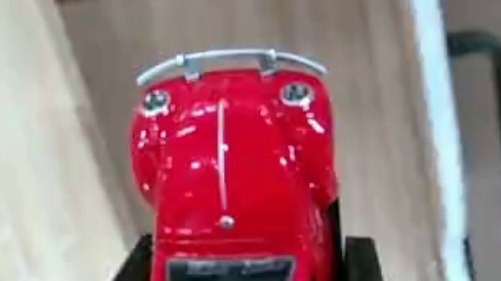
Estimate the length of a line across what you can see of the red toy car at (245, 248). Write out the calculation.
Real size ~ 3.9 cm
Opposite edges: (153, 255), (340, 241)
Size in pixels = sqrt((340 - 153)**2 + (255 - 241)**2) = 188 px
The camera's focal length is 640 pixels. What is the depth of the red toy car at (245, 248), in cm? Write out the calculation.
Distance = focal length * real size / size in pixels = 640 * 3.9 / 188 = 13.3 cm
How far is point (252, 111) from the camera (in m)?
0.129
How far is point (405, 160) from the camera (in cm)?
31.9
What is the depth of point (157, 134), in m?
0.133
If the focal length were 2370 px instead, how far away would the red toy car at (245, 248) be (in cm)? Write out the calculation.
Distance = focal length * real size / size in pixels = 2370 * 3.9 / 188 = 49.2 cm
